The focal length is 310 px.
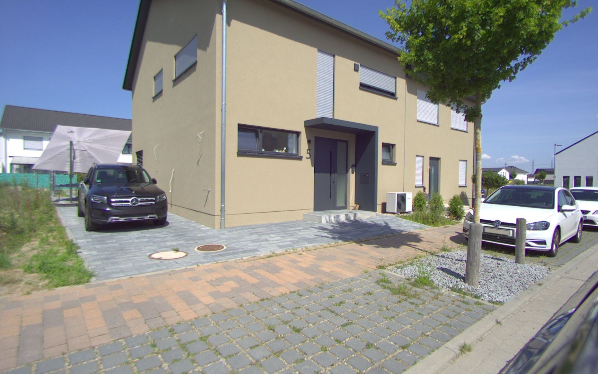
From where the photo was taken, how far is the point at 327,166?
10.6 m

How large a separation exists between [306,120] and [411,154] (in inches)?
237

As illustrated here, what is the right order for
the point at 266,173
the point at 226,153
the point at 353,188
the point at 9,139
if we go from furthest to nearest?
the point at 9,139 > the point at 353,188 > the point at 266,173 > the point at 226,153

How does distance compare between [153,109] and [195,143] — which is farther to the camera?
[153,109]

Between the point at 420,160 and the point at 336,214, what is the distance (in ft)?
21.7

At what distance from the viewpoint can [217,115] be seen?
8.04m

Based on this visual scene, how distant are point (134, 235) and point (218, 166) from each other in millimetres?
2507

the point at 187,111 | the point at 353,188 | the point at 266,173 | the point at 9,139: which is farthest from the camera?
the point at 9,139

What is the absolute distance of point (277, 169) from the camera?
918 centimetres

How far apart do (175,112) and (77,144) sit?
5423 mm

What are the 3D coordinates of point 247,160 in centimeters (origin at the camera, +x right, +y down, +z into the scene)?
(-131, -60, 860)

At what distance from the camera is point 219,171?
8060 millimetres

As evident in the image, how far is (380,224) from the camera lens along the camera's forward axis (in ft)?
30.6

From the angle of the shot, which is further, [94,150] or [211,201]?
[94,150]

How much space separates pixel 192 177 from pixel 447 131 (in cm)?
1244

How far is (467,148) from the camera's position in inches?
657

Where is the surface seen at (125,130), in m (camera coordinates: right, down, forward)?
(-7.65, -2.31, 13.91)

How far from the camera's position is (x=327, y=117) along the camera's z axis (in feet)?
30.1

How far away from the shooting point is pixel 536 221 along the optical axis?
6.53 meters

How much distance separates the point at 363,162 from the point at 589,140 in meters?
55.2

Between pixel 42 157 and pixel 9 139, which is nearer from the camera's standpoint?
pixel 42 157

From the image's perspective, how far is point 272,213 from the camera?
9141 mm

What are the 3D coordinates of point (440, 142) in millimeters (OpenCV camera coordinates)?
(7013, -1903, 14870)
